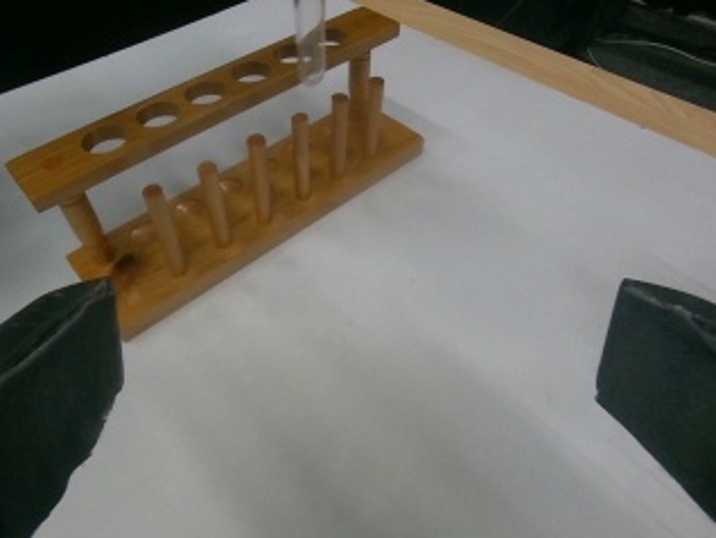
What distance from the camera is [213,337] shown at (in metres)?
0.259

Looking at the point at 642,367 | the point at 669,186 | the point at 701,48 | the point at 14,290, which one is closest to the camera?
the point at 642,367

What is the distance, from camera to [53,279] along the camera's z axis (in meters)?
0.278

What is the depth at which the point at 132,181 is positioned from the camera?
0.336m

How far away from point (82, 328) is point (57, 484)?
0.022 m

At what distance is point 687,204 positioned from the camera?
341 mm

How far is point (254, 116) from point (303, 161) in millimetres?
131

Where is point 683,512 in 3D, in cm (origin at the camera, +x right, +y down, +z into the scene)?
(13.4, 10.1, 21.8)

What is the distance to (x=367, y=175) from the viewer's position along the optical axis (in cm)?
32.8

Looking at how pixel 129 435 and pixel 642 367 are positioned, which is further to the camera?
pixel 129 435

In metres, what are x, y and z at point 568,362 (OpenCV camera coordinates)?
(0.106, 0.048, 0.261)

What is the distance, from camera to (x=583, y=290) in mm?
291

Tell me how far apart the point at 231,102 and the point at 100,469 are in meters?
0.190

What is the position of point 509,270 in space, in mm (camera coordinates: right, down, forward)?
(88, 1, 298)

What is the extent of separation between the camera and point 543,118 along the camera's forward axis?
0.399 metres

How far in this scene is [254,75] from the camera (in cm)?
28.6

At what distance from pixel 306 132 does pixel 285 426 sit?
155 millimetres

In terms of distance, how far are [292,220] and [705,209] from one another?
0.266 metres

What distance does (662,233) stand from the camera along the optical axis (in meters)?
0.323

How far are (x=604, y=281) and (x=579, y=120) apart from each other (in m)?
0.162

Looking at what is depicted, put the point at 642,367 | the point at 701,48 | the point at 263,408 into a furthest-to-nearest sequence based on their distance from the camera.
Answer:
the point at 701,48, the point at 263,408, the point at 642,367

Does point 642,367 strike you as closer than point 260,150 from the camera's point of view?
Yes

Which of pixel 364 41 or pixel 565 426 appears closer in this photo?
pixel 565 426
